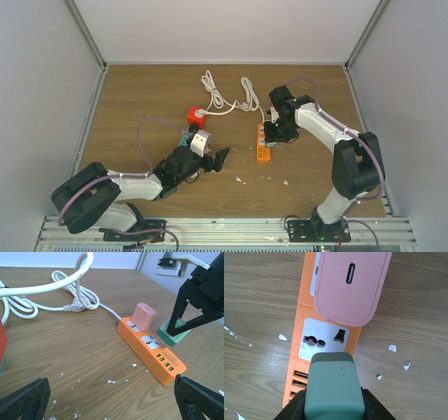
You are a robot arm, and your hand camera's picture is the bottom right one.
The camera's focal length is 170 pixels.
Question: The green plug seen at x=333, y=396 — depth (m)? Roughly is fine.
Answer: The depth is 0.07 m.

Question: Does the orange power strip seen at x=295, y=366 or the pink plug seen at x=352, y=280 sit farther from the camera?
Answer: The orange power strip, by depth.

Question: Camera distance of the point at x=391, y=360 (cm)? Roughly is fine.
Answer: Around 15 cm.

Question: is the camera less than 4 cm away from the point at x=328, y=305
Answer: no

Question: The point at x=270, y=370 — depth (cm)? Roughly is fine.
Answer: The camera is 18 cm from the point at x=270, y=370.

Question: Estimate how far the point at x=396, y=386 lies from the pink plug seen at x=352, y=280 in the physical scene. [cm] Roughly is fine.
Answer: Estimated: 13 cm.

